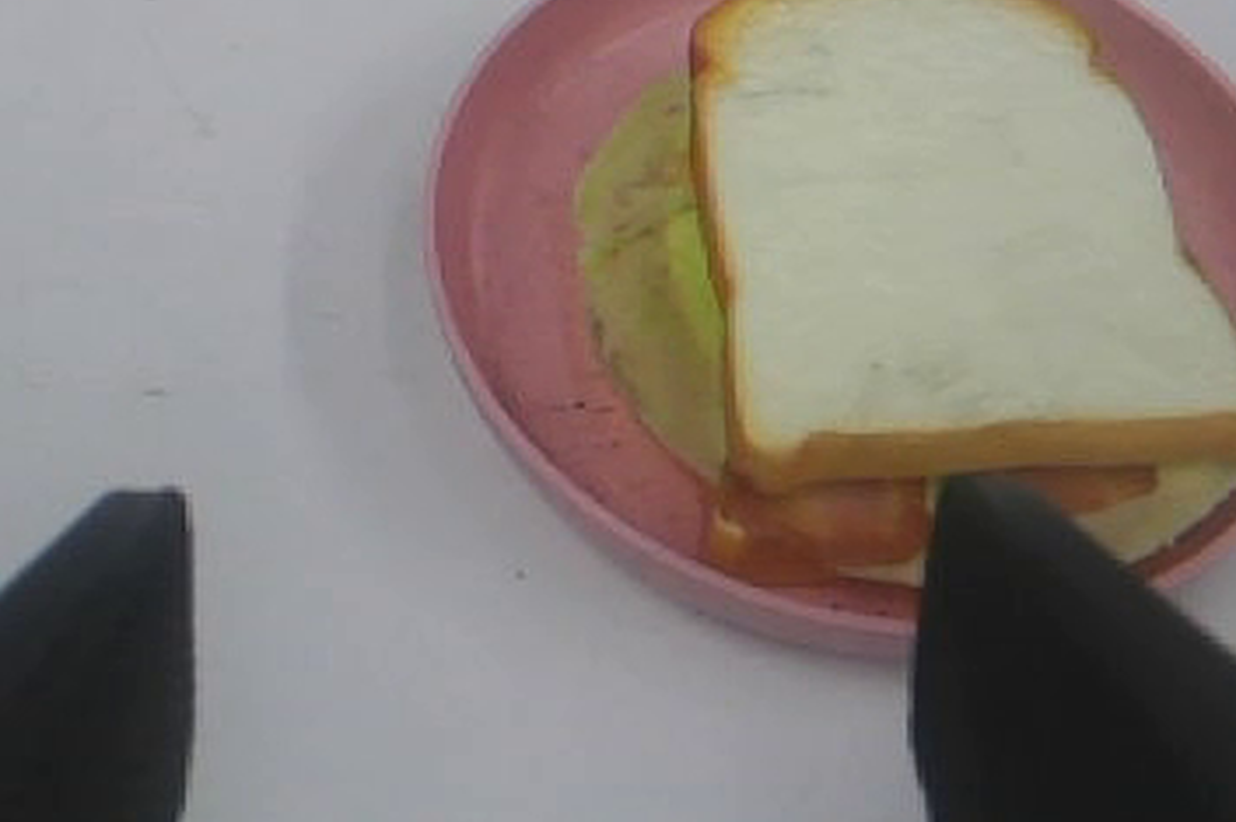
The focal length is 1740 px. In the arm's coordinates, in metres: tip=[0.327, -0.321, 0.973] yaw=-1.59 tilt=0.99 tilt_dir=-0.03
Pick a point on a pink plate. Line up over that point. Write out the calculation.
Pink plate: at (516, 138)
Where the gripper would land: below the image
Gap right in the image ≈ 0.003 m
Gap up in the image ≈ 0.218 m
Image right, in the arm's axes = (cos(yaw), sin(yaw)) = (cos(-1.59), sin(-1.59)) = (-0.019, -1.000)
Image up, in the arm's axes = (-sin(yaw), cos(yaw)) = (1.000, -0.019)
Move = gap right * image right + gap up * image up = 0.003 * (-0.019, -1.000) + 0.218 * (1.000, -0.019) = (0.218, -0.007) m
Goal = tip + move = (0.327, -0.321) + (0.218, -0.007) = (0.545, -0.328) m
Length of the move = sqrt(0.218^2 + (-0.007)^2) = 0.218 m
Lined up before moving (within 0.02 m)? 0.218 >= 0.02, so no
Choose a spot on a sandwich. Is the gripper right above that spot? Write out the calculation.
Sandwich: at (943, 243)
Where the gripper would land: below the image
Gap right in the image ≈ 0.093 m
Gap up in the image ≈ 0.158 m
Image right, in the arm's axes = (cos(yaw), sin(yaw)) = (cos(-1.59), sin(-1.59)) = (-0.019, -1.000)
Image up, in the arm's axes = (-sin(yaw), cos(yaw)) = (1.000, -0.019)
Move = gap right * image right + gap up * image up = 0.093 * (-0.019, -1.000) + 0.158 * (1.000, -0.019) = (0.156, -0.096) m
Goal = tip + move = (0.327, -0.321) + (0.156, -0.096) = (0.483, -0.417) m
Length of the move = sqrt(0.156^2 + (-0.096)^2) = 0.183 m
Lined up (within 0.02 m)? 0.183 >= 0.02, so no
